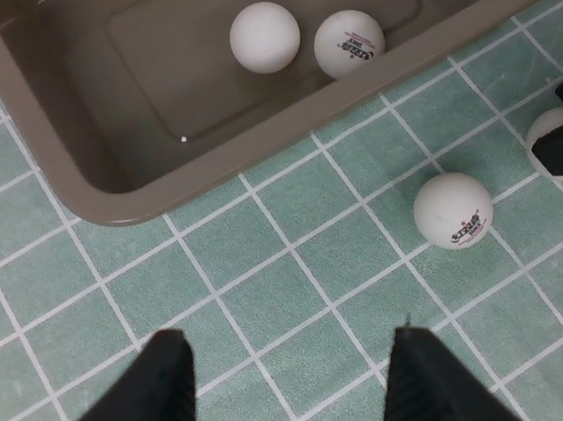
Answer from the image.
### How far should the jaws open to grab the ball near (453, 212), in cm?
3.9 centimeters

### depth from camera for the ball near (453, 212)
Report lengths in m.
0.407 meters

